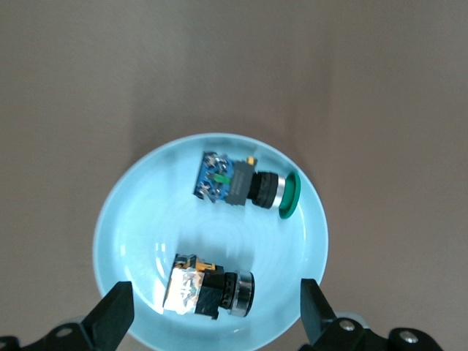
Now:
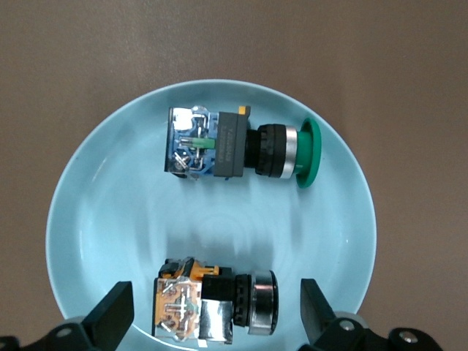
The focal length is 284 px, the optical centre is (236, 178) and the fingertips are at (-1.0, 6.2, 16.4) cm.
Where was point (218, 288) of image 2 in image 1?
[214, 279]
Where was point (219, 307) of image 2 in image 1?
[213, 293]
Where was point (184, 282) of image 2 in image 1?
[192, 272]
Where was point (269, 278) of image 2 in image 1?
[249, 278]
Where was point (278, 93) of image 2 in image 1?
[277, 152]
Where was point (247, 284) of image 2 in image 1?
[234, 279]
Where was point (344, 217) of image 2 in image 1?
[307, 242]
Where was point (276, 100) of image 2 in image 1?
[274, 155]
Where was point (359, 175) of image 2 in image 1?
[321, 215]
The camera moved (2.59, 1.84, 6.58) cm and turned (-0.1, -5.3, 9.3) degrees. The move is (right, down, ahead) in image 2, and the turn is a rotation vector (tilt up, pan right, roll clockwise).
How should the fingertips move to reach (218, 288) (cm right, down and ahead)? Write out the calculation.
In image 1: (214, 279)
Lens distortion: small
With the camera's turn undone = (214, 279) rotated by (0.1, 5.3, -9.3) degrees = (257, 279)
Disparity in x = 257 − 218 = 39 px
Pixels from centre = 257 − 236 = 21 px
Depth = (focal length × move right − pixels from centre × move ahead) / disparity = (284 × 2.59 − 21 × 6.58) / 39 = (735.56 − 138.18) / 39 = 597.38 / 39 = 15.3 cm
Right of the camera = (x − centre x) × depth / focal length = (218 − 236) × 15.3 / 284 = -1.0 cm
Down from the camera = (y − centre y) × depth / focal length = (288 − 178) × 15.3 / 284 = 5.9 cm
Offset = (right, down, depth) − fingertips = (-1.0, 5.9, 15.3) − (-1.0, 6.2, 16.4) = (0.0, -0.3, -1.1) cm
If I closed now, would that point be between the fingertips? yes
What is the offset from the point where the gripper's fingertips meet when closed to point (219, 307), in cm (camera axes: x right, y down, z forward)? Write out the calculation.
In image 1: (213, 293)
Lens distortion: small
With the camera's turn undone = (213, 293) rotated by (0.1, 5.3, -9.3) degrees = (258, 292)
Disparity in x = 258 − 219 = 39 px
Pixels from centre = 258 − 236 = 22 px
Depth = (focal length × move right − pixels from centre × move ahead) / disparity = (284 × 2.59 − 22 × 6.58) / 39 = (735.56 − 144.76) / 39 = 590.8 / 39 = 15.1 cm
Right of the camera = (x − centre x) × depth / focal length = (219 − 236) × 15.1 / 284 = -0.9 cm
Down from the camera = (y − centre y) × depth / focal length = (307 − 178) × 15.1 / 284 = 6.9 cm
Offset = (right, down, depth) − fingertips = (-0.9, 6.9, 15.1) − (-1.0, 6.2, 16.4) = (0.1, 0.7, -1.3) cm
If I closed now, would that point be between the fingertips? yes
